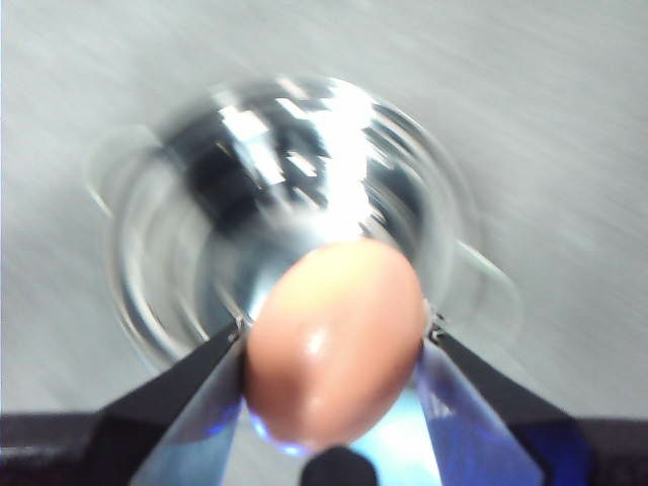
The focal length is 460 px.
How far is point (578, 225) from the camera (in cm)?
43.6
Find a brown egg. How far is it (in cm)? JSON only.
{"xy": [334, 339], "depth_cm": 10.3}
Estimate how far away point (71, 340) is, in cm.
41.4
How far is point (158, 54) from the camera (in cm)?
53.3
